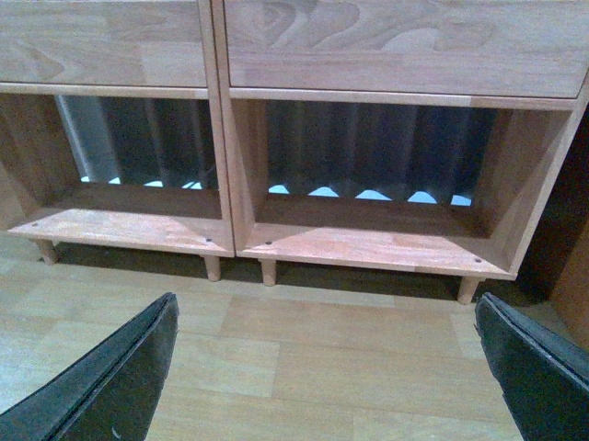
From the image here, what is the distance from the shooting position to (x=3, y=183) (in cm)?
84.0

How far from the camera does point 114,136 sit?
3.220 ft

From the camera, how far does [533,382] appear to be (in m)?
0.08

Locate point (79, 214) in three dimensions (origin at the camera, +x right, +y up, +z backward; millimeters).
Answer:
(-558, 27, -945)

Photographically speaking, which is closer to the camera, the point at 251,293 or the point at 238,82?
the point at 238,82

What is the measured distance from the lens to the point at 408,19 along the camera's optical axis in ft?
1.71

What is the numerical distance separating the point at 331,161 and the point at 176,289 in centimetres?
50.9

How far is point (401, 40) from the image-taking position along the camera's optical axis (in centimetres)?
53.8

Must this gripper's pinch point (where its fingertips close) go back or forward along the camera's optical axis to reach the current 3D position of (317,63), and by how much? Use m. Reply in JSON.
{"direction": "forward", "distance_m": 0.472}

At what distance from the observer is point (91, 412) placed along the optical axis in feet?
0.21

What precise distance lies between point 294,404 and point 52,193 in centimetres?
83.2

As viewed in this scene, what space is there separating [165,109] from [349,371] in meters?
0.76

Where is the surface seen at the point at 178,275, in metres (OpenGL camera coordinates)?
(-0.293, -0.127, -0.922)

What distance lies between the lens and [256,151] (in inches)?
32.95

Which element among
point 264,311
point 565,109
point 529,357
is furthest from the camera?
point 264,311

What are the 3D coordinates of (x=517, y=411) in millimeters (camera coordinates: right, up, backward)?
(52, -44, -85)

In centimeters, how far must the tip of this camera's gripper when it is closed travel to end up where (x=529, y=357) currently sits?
4.9

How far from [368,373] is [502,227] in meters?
0.42

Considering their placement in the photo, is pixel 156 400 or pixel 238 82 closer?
pixel 156 400

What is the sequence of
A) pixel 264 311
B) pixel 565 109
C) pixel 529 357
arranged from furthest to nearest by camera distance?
pixel 264 311
pixel 565 109
pixel 529 357

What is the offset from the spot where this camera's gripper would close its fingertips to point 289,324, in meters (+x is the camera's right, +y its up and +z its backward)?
(-0.019, -0.194, -0.692)

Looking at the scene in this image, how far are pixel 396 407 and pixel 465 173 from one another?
1.922ft

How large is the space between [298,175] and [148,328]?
3.034 ft

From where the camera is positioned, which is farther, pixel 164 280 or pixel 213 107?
pixel 164 280

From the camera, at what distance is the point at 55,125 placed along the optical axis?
94.8 cm

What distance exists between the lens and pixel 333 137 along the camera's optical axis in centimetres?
93.5

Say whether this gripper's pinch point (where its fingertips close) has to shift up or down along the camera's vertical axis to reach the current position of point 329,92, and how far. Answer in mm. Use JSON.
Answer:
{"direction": "up", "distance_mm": 238}
